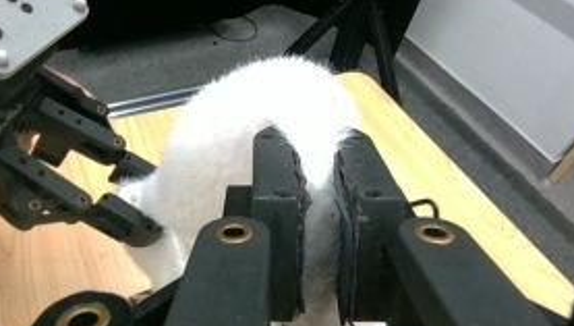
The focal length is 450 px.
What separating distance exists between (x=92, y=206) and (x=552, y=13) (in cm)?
142.7

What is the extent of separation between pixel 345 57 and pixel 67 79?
4.746ft

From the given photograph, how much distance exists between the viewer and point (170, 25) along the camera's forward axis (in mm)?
1528

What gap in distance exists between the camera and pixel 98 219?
0.23m

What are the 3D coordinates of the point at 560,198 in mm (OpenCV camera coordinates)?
(833, 105, 1407)

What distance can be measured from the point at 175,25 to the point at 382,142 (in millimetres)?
1204

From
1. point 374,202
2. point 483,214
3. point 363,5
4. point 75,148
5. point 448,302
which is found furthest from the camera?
point 363,5

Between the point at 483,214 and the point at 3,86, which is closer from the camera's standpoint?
the point at 3,86

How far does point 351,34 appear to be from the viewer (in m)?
1.54

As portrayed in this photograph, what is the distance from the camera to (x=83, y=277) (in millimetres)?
375

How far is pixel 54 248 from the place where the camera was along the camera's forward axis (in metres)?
0.39

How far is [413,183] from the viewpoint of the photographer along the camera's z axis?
50.9 cm

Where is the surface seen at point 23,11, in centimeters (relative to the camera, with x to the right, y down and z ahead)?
(-11.2, -6.4, 18.3)

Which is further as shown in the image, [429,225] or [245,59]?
[245,59]

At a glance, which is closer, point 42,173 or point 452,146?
point 42,173

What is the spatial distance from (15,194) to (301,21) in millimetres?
1786

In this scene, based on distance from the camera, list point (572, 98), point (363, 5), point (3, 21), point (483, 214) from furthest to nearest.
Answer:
1. point (363, 5)
2. point (572, 98)
3. point (483, 214)
4. point (3, 21)

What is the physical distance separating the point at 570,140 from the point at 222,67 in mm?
1125

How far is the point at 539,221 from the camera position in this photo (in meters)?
1.33

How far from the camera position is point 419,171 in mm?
525

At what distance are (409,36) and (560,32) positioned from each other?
0.59 m

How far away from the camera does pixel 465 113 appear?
1.61 m

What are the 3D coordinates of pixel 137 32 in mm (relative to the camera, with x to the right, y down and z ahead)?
(-505, -443, 1478)
